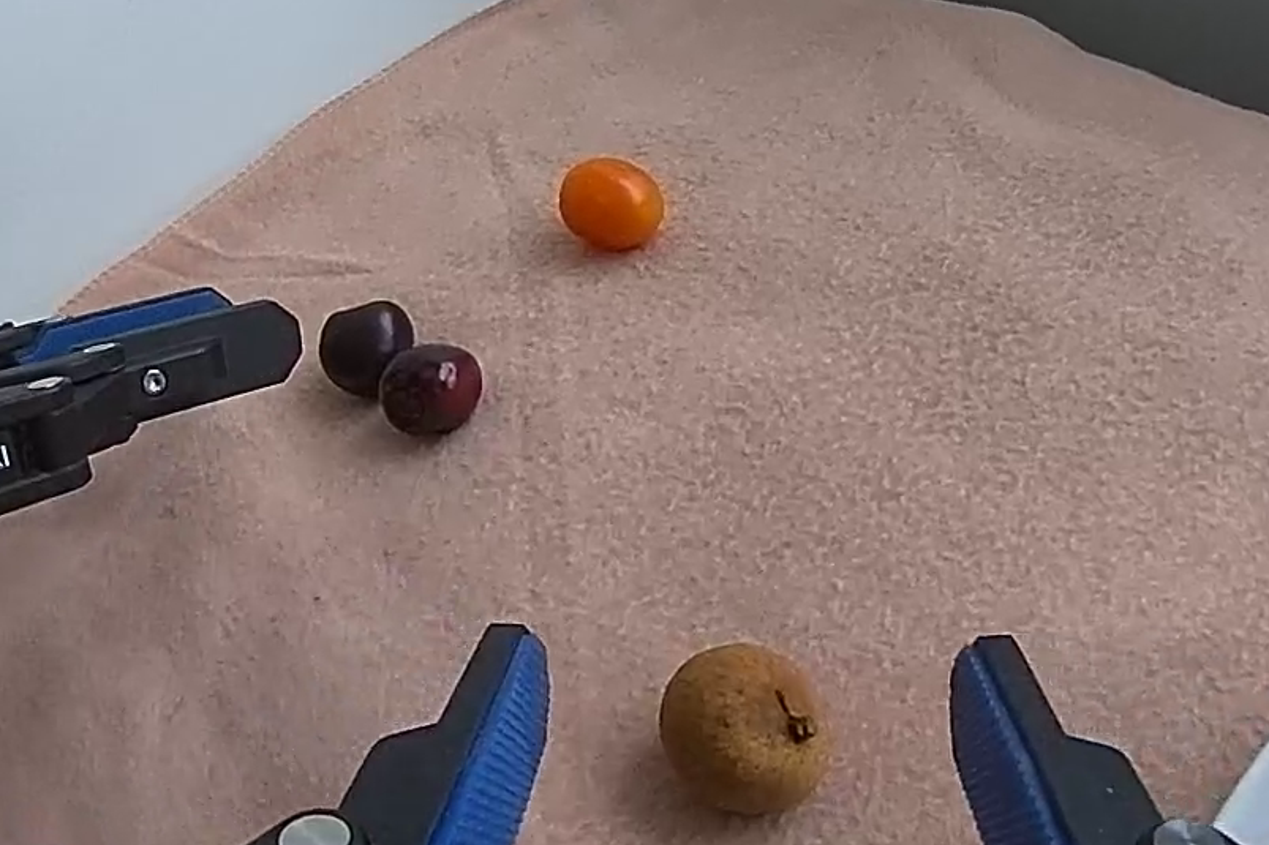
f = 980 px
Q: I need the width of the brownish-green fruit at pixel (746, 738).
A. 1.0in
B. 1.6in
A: A.
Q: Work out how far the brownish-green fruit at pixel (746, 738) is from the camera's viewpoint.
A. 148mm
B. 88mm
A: A.
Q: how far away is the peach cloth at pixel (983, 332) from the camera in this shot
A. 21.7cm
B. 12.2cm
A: A.
